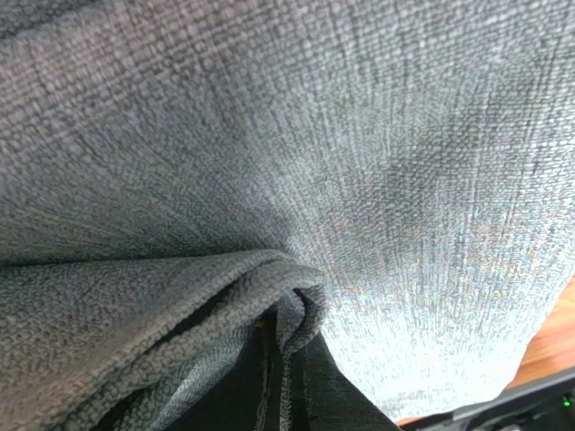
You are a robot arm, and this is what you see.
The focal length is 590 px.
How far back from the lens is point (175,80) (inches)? Approximately 2.9 in.
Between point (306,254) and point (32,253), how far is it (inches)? The distance is about 2.1 in.
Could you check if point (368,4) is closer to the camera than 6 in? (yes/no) yes
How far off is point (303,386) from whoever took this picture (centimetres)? 9.6 cm or so.
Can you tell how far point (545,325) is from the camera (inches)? It's about 11.9 in away.
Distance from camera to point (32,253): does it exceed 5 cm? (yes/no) yes
